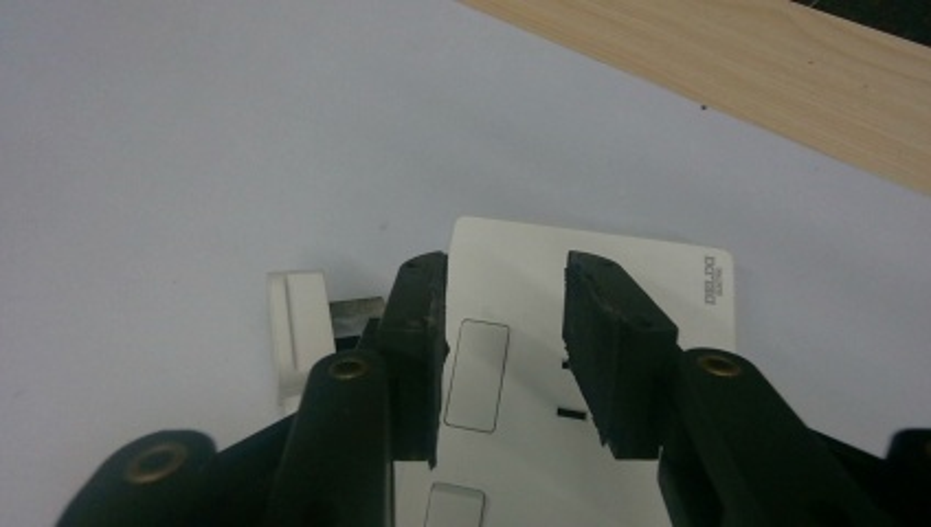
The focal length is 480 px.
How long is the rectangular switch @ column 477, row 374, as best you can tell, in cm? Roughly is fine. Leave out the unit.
3
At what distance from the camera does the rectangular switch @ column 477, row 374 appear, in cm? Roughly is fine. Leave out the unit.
13
